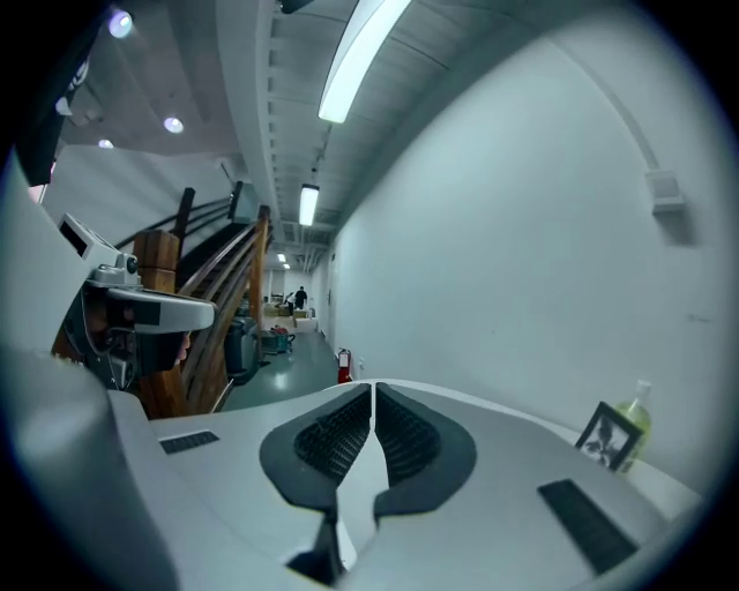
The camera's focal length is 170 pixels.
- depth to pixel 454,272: 71.1 cm
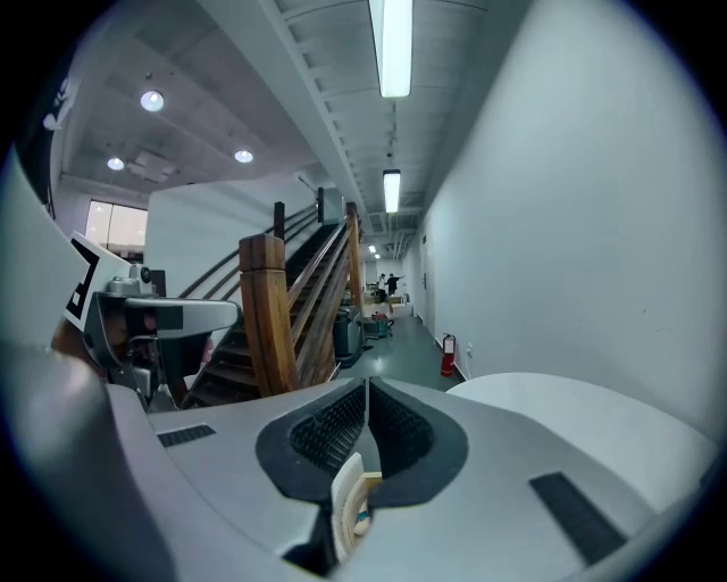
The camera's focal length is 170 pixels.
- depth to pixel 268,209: 265.1 cm
